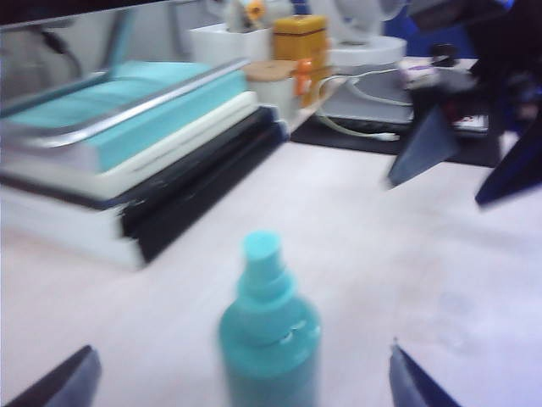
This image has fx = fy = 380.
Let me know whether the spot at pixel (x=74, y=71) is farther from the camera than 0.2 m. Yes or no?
yes
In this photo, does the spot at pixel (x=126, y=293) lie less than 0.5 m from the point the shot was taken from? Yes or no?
yes
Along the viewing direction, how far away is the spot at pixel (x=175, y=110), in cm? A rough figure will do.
About 39 cm from the camera.
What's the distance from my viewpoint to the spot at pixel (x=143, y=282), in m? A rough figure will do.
It's roughly 0.31 m from the lens.
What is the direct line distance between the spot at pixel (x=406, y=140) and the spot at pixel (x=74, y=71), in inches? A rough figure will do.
It's about 16 in.
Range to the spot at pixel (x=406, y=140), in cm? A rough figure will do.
Somewhere near 29 cm.
